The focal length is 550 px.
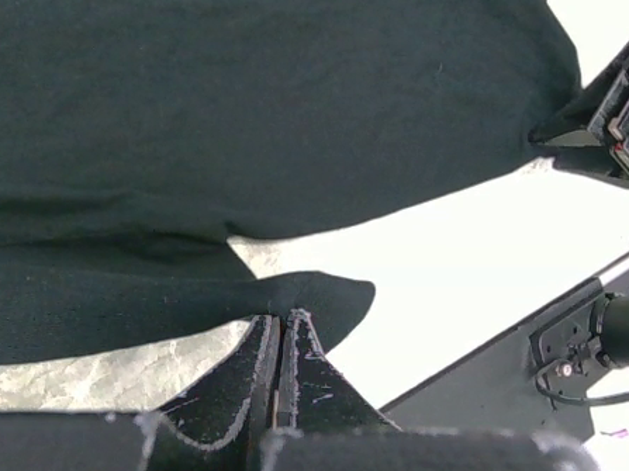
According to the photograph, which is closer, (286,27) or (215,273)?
(215,273)

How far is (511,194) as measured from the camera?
462 mm

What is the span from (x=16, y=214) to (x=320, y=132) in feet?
0.61

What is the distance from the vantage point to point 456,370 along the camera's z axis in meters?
0.41

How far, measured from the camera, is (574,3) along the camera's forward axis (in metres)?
0.54

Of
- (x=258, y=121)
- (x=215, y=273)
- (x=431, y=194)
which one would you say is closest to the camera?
(x=215, y=273)

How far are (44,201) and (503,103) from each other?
361 mm

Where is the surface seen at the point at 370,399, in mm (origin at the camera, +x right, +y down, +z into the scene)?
(38, 111, 367)

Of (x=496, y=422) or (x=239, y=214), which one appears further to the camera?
(x=496, y=422)

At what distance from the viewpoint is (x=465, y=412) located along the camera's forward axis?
0.41 meters

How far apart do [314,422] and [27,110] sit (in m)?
0.26

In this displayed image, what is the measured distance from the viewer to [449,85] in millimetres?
432

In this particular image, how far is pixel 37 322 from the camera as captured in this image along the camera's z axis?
254mm

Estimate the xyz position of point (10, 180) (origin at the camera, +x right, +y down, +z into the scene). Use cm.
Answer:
(-14.7, -2.7, 26.5)

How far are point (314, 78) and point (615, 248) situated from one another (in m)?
0.36

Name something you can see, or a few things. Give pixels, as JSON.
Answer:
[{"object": "black cloth", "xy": [325, 302]}]

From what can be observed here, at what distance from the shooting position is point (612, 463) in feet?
1.66

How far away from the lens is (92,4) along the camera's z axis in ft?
0.97
